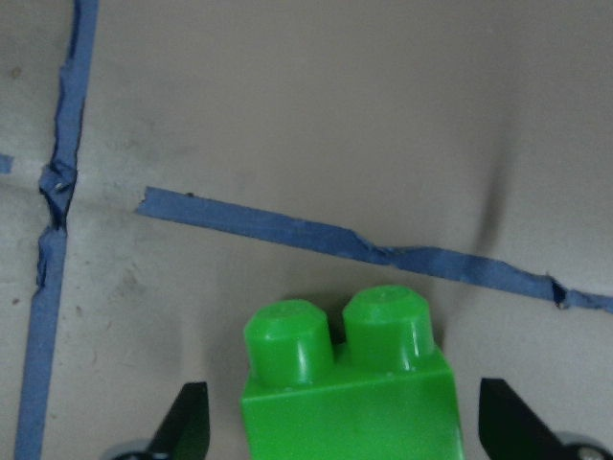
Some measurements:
How far from the camera would you say pixel (x=436, y=407) is?
=> 128 millimeters
Give the depth of pixel (x=505, y=210) relative to the camera.
=> 152 millimeters
Pixel (x=298, y=427) — depth?
=> 130 millimeters
